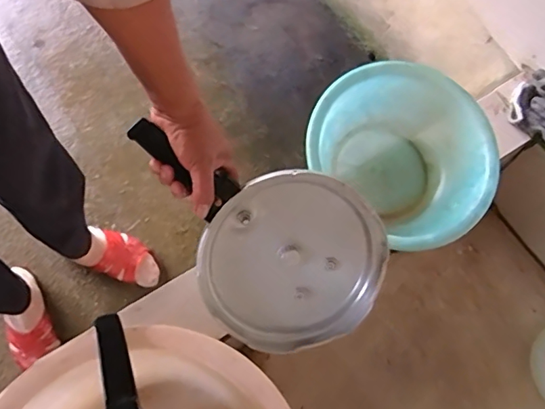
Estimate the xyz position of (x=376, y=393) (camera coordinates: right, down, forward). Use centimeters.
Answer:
(18.5, 33.8, 88.6)

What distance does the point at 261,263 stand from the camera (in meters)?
0.612

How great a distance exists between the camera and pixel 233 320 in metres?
0.603

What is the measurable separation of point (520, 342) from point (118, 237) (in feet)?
2.660

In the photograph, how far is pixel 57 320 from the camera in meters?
1.015

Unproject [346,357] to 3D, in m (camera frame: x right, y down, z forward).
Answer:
(0.136, 0.280, 0.905)

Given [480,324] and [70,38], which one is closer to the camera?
[480,324]

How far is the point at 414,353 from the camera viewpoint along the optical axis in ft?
2.976

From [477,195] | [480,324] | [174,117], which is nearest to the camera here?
[174,117]

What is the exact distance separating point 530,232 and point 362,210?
0.534m

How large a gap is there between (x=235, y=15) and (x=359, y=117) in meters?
0.676

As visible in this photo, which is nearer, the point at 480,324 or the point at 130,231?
the point at 480,324

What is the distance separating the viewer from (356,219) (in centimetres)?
59.4

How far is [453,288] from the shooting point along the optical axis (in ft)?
3.089

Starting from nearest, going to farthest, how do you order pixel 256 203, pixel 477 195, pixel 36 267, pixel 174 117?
pixel 174 117, pixel 256 203, pixel 477 195, pixel 36 267

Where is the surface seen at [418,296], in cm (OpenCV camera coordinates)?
(27.4, 17.2, 92.8)

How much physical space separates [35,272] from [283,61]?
757 mm

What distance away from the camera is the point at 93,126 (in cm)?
116.2

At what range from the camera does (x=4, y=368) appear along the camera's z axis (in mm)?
990

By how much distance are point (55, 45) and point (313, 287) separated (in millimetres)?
968

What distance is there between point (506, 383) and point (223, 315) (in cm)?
59.7

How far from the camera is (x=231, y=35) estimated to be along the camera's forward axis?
4.226ft

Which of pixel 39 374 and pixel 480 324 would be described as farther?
pixel 480 324
